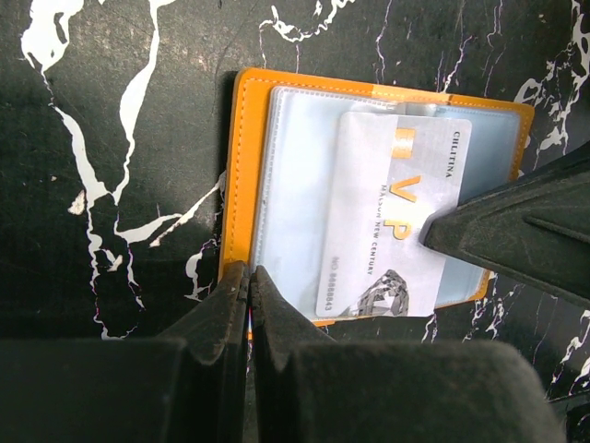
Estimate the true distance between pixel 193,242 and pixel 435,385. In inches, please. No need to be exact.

5 inches

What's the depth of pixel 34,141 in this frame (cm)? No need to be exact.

11 centimetres

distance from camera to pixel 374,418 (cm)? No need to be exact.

3 centimetres

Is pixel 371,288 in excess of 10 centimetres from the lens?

Yes

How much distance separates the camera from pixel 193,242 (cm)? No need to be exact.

14 centimetres

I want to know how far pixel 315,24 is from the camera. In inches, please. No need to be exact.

6 inches

